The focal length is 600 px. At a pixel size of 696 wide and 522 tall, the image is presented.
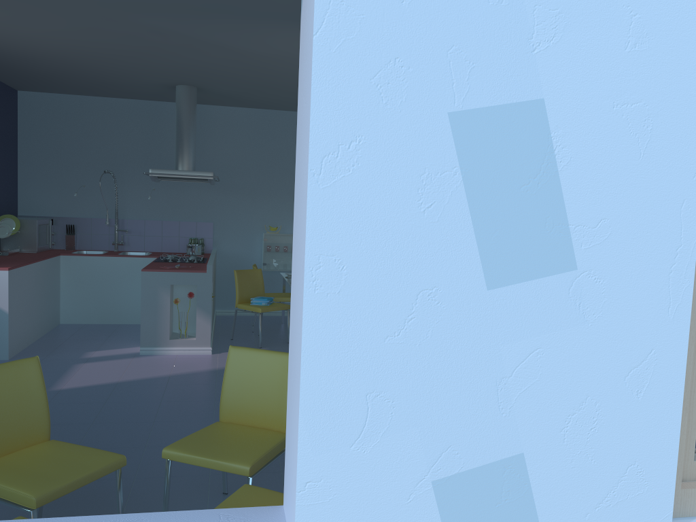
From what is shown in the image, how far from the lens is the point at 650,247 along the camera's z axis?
3.74 ft

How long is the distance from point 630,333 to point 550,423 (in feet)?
0.76

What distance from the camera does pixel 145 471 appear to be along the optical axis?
2.99m

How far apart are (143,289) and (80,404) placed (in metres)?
1.48

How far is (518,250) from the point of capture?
1089mm

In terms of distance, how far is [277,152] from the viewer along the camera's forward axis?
23.9 feet

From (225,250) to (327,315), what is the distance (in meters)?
6.41

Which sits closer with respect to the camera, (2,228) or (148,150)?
(2,228)

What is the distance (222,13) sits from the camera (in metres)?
3.70

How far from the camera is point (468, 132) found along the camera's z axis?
105cm

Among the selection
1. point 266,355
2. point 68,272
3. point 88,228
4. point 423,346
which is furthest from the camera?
point 88,228

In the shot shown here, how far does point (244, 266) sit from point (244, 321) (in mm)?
714

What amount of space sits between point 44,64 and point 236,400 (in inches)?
163

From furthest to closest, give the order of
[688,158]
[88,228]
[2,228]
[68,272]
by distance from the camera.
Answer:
[88,228] > [68,272] > [2,228] > [688,158]

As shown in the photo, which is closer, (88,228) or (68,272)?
(68,272)

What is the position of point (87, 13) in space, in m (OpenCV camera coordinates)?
(-1.64, -1.56, 3.80)

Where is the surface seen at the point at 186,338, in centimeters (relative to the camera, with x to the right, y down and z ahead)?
(-144, 70, 538)

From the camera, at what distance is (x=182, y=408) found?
12.9 ft

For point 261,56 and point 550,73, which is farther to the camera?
point 261,56

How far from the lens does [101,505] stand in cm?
264

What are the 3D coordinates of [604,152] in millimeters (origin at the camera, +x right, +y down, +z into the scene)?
(470, -199, 1105)

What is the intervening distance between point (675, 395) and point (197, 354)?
4.66 meters

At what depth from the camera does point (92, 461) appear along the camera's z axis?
7.19 ft
